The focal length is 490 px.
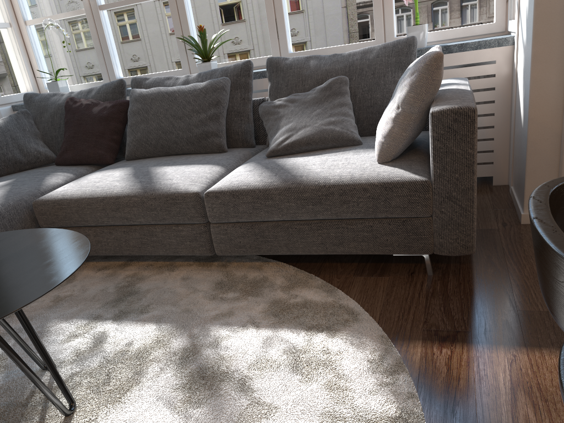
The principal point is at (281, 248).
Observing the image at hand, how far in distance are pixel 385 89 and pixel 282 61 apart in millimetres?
613

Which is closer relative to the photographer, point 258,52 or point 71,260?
point 71,260

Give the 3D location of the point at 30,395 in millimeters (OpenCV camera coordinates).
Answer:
(-812, 474, 1570)

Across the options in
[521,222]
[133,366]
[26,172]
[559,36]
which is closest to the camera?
[133,366]

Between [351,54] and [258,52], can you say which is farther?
[258,52]

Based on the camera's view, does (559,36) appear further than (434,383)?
Yes

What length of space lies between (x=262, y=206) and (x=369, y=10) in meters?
56.9

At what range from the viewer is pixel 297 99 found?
2.53m

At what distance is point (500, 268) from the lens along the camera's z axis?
1.93m

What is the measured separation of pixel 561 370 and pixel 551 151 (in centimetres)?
168

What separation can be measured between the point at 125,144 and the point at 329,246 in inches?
68.4

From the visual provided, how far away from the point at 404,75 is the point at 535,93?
593mm

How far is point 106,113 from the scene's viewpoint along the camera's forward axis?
2933 mm

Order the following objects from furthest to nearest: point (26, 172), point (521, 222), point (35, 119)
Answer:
point (35, 119) → point (26, 172) → point (521, 222)

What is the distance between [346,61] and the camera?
8.42 feet

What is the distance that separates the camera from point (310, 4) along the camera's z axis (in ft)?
174

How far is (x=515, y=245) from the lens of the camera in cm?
210

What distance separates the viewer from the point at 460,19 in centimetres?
4886

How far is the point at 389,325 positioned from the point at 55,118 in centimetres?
261

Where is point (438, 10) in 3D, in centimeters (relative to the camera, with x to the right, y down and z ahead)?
(1591, -2411, 4946)

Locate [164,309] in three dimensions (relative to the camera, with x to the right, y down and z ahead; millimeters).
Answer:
(-481, 250, 1992)

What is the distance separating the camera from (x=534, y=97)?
208 cm

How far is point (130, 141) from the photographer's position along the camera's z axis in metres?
2.84
